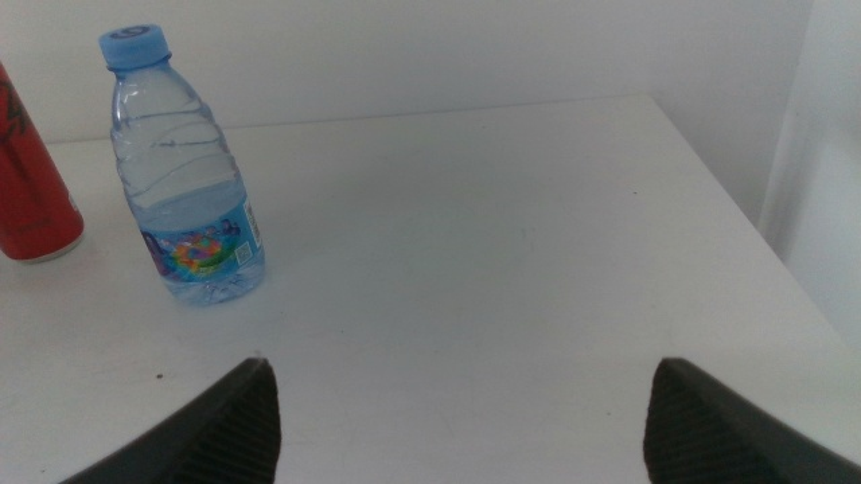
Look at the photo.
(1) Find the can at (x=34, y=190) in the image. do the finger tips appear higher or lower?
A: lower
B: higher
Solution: A
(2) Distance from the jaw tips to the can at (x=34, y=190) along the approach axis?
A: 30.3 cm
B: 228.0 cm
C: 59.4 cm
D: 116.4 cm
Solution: A
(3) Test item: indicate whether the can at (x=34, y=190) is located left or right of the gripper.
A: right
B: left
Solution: B
